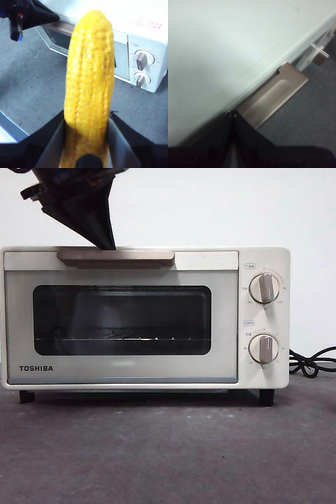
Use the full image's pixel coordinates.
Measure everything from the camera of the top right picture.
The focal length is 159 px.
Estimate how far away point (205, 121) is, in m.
0.123
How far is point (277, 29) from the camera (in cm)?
14.5
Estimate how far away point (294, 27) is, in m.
0.144
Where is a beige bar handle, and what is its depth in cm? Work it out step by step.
Position in the image: (272, 96)
Edge pixels: (264, 86), (282, 104)
Span in the image = sqrt((282 - 264)**2 + (104 - 86)**2) = 25 px
Actual span ~ 2.1 cm
Depth = focal length * actual span / span in the image = 159 * 2.1 / 25 = 13.4 cm
